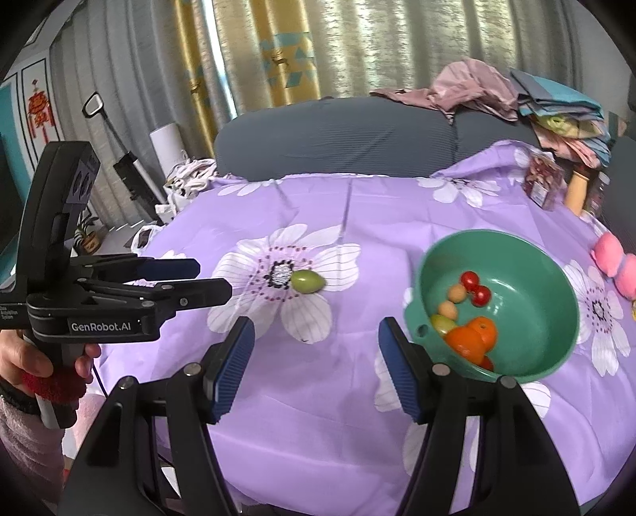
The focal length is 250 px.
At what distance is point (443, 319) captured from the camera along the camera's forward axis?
0.760 ft

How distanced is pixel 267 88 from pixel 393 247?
3.445 ft

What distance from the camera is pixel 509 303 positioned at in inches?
9.78

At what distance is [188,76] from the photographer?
0.846 m

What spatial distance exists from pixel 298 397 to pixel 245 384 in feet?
0.209

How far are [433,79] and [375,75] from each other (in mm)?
256

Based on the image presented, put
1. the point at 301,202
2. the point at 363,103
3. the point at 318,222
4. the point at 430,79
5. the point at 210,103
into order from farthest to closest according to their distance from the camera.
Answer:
the point at 210,103
the point at 430,79
the point at 363,103
the point at 301,202
the point at 318,222

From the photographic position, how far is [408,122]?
0.545 m

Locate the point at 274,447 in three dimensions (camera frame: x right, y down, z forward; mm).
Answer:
(-39, 162, 163)

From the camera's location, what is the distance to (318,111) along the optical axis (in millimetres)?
620

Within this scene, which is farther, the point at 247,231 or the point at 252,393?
the point at 247,231

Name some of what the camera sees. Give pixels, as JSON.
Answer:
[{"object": "green bowl", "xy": [549, 274]}]

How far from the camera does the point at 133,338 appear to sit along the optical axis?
0.280ft

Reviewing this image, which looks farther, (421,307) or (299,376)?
(299,376)

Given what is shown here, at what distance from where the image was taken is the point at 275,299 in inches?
13.34

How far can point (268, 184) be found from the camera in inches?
24.51

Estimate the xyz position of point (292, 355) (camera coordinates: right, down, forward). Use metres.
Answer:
(-0.031, 0.111, 0.266)

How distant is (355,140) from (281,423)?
2.128 feet
